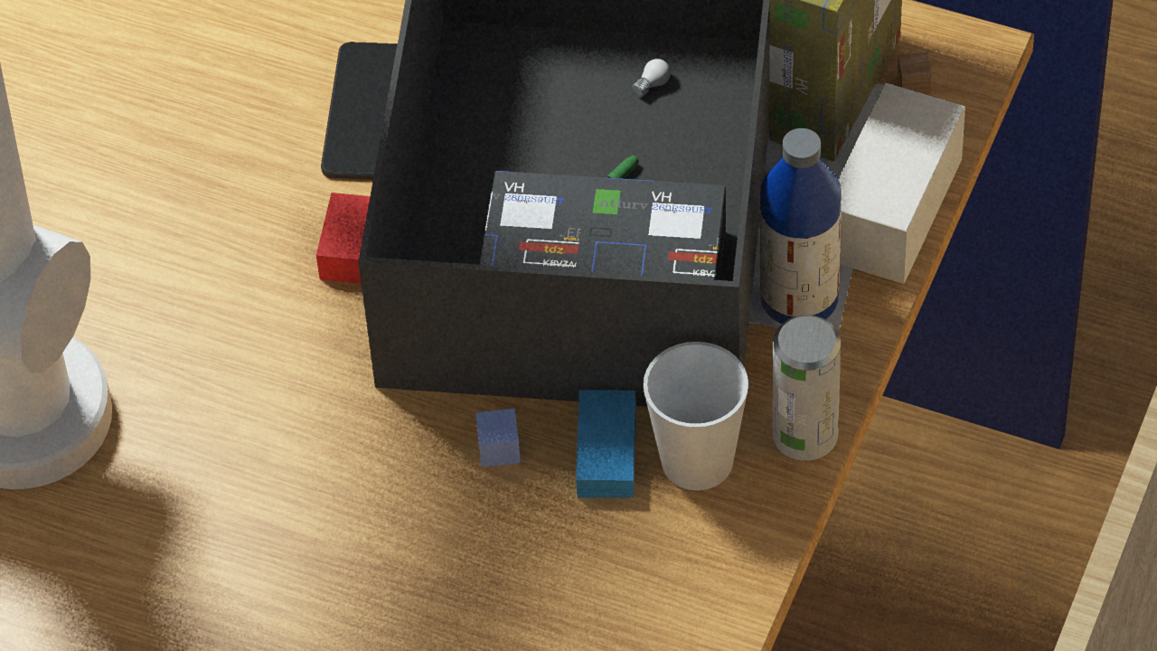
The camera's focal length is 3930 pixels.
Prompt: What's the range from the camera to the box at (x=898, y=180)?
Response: 3.24 m

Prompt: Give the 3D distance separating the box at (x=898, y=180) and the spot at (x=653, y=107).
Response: 0.26 m

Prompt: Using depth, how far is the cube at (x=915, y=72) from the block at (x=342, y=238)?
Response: 0.52 m

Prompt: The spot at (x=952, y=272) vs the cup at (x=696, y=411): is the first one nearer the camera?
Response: no

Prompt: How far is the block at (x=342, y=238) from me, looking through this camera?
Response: 3.28 m

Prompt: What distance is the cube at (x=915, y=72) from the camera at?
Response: 3.37 m

